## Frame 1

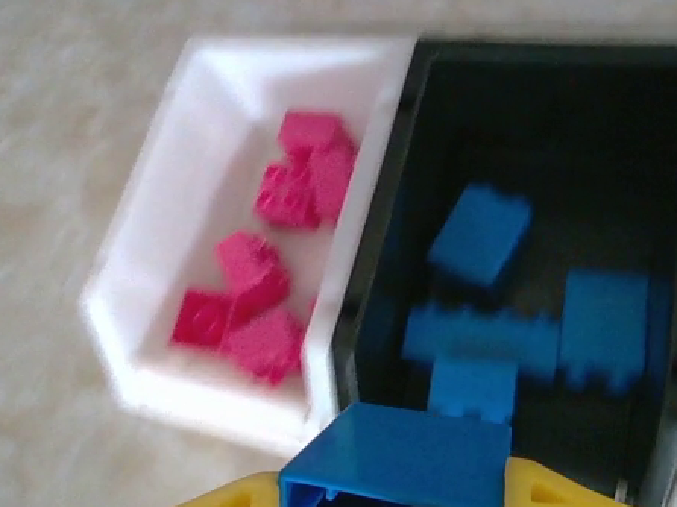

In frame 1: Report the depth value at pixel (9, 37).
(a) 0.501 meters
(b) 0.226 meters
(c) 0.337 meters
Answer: (a)
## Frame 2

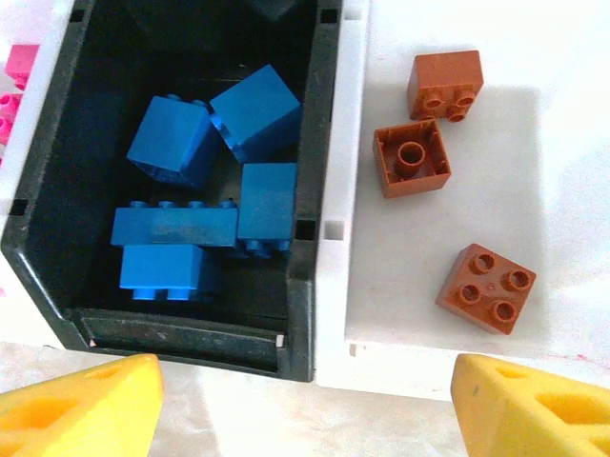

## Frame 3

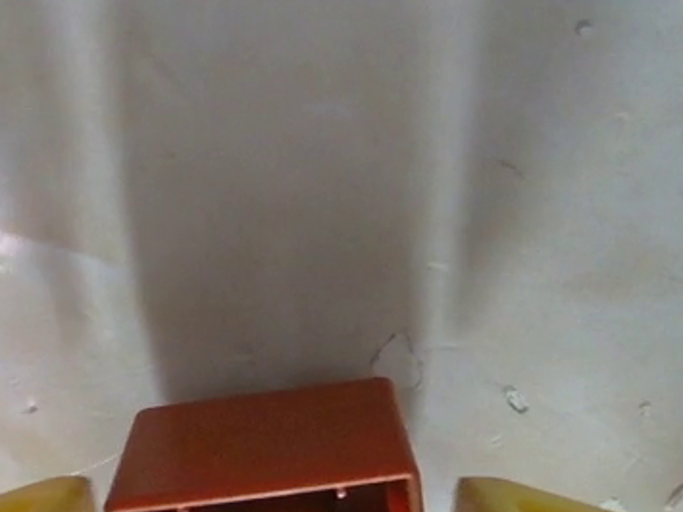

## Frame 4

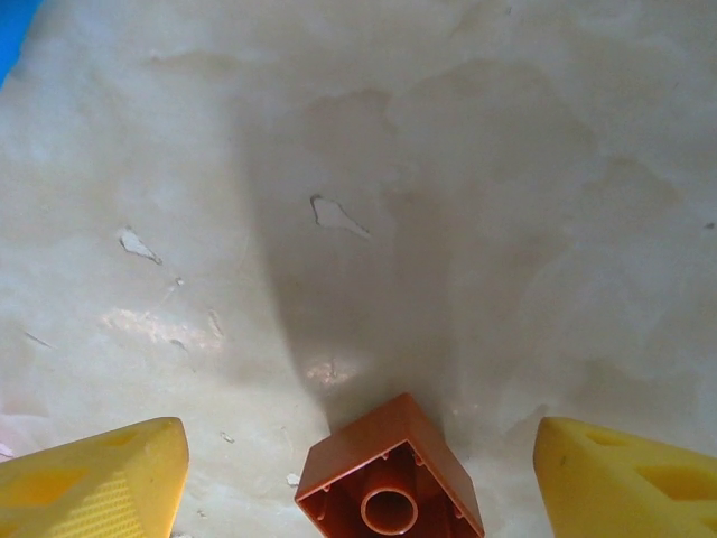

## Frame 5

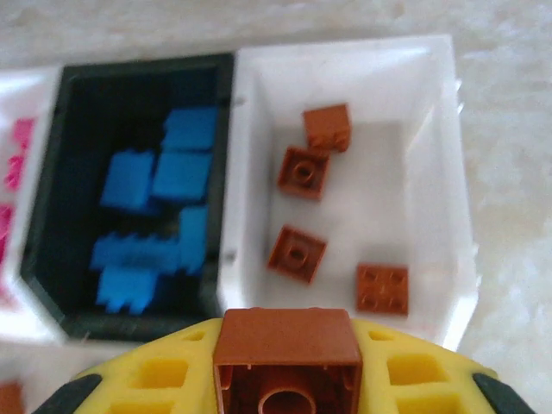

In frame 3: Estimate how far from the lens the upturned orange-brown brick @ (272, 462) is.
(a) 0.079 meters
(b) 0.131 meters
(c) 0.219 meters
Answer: (a)
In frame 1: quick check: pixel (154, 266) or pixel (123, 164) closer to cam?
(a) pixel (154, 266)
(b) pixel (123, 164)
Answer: (a)
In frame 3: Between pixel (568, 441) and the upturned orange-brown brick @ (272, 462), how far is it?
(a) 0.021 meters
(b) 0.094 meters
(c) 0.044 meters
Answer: (c)
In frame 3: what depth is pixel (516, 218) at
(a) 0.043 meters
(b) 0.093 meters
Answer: (b)
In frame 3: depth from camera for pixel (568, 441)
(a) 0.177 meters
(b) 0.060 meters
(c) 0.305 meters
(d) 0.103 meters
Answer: (d)
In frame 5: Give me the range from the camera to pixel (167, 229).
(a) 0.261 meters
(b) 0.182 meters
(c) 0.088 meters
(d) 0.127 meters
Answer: (a)
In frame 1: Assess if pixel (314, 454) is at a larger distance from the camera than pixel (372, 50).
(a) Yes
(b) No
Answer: (b)
